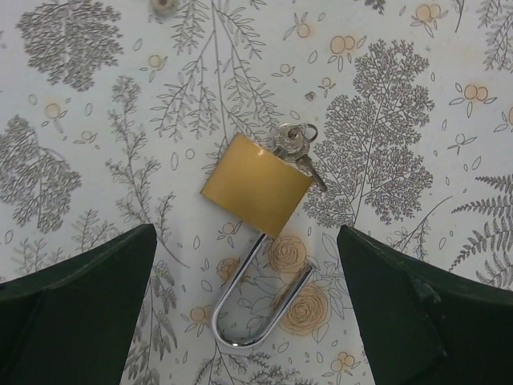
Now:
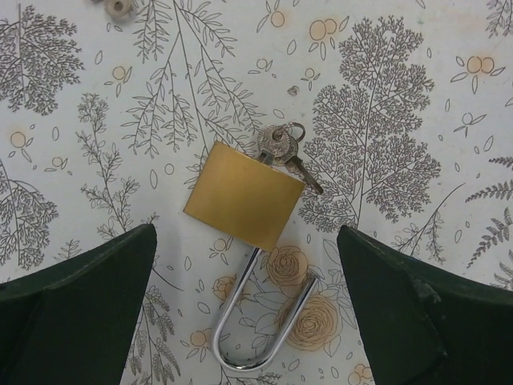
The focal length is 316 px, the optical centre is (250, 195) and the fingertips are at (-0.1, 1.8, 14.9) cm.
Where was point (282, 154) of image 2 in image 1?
[294, 151]
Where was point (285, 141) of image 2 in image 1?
[299, 140]
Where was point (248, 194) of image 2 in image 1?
[261, 184]
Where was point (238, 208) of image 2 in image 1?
[251, 195]
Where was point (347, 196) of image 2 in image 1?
[347, 196]
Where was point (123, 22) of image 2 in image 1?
[163, 16]
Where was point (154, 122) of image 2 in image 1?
[181, 109]
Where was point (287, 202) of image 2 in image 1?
[294, 196]
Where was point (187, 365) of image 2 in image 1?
[185, 338]
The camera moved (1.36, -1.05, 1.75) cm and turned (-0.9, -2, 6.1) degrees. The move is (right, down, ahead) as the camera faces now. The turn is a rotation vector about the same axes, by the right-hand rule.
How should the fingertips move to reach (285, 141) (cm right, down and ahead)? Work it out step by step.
Same point in image 1: (299, 140)
Lens distortion: small
Without the rotation = (299, 140) rotated by (0.9, 2, -6.1) degrees = (304, 129)
Disparity in x = 304 − 285 = 19 px
Pixels from centre = 304 − 250 = 54 px
Depth = (focal length × move right − pixels from centre × move ahead) ÷ disparity = (316 × 1.36 − 54 × 1.75) ÷ 19 = (429.76 − 94.5) ÷ 19 = 335.26 ÷ 19 = 17.6 cm
Right of the camera = (x − centre x) × depth ÷ focal length = (285 − 250) × 17.6 ÷ 316 = 1.9 cm
Down from the camera = (y − centre y) × depth ÷ focal length = (141 − 195) × 17.6 ÷ 316 = -3.0 cm
From the fingertips = (right, down, depth) − fingertips = (1.9, -3.0, 17.6) − (-0.1, 1.8, 14.9) = (2.0, -4.8, 2.7) cm
Is that point where the fingertips would close? no
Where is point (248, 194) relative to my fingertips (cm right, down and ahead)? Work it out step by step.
Same point in image 1: (261, 184)
Lens distortion: small
Without the rotation = (261, 184) rotated by (0.9, 2, -6.1) degrees = (271, 177)
Disparity in x = 271 − 248 = 23 px
Pixels from centre = 271 − 250 = 21 px
Depth = (focal length × move right − pixels from centre × move ahead) ÷ disparity = (316 × 1.36 − 21 × 1.75) ÷ 23 = (429.76 − 36.75) ÷ 23 = 393.01 ÷ 23 = 17.1 cm
Right of the camera = (x − centre x) × depth ÷ focal length = (248 − 250) × 17.1 ÷ 316 = -0.1 cm
Down from the camera = (y − centre y) × depth ÷ focal length = (194 − 195) × 17.1 ÷ 316 = -0.1 cm
From the fingertips = (right, down, depth) − fingertips = (-0.1, -0.1, 17.1) − (-0.1, 1.8, 14.9) = (0.0, -1.9, 2.2) cm
Is that point where the fingertips would close? no
